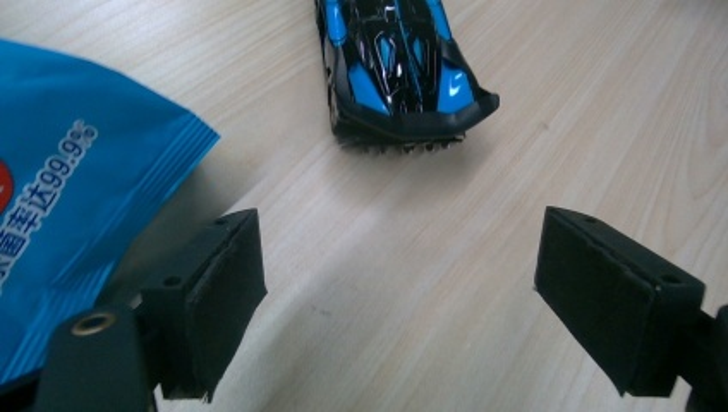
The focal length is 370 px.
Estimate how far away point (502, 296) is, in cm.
15.3
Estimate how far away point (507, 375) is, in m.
0.140
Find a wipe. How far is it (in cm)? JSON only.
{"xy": [105, 145], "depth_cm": 10.9}
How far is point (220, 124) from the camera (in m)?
0.171
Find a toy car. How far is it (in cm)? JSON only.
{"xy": [407, 98], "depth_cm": 15.6}
